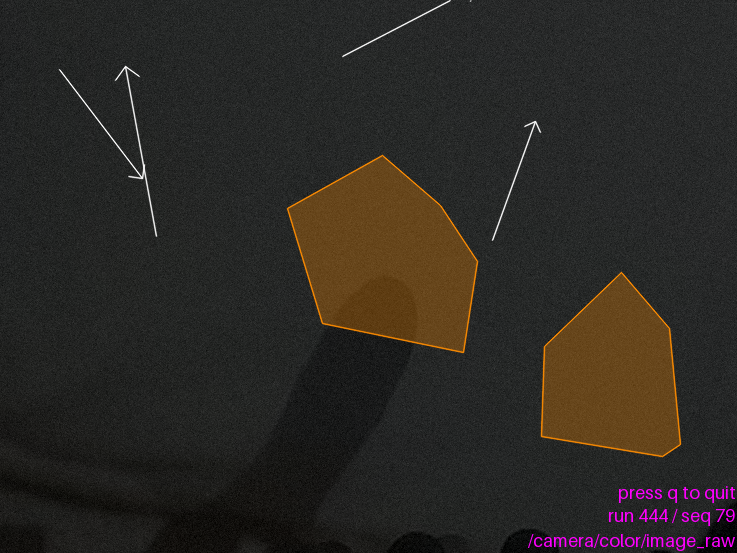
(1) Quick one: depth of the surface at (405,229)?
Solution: 20.0 centimeters
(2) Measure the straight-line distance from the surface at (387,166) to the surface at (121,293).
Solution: 6.8 centimeters
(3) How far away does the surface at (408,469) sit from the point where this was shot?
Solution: 20.2 centimeters
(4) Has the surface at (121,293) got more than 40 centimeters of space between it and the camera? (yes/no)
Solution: no
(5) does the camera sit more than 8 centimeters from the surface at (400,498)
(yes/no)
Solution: yes
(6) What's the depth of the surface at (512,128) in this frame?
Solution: 22.2 centimeters
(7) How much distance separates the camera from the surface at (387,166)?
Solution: 20.1 centimeters
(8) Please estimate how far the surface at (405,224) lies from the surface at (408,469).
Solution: 6.2 centimeters
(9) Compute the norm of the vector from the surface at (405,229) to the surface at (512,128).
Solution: 4.7 centimeters
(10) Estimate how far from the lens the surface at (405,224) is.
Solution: 20.0 centimeters
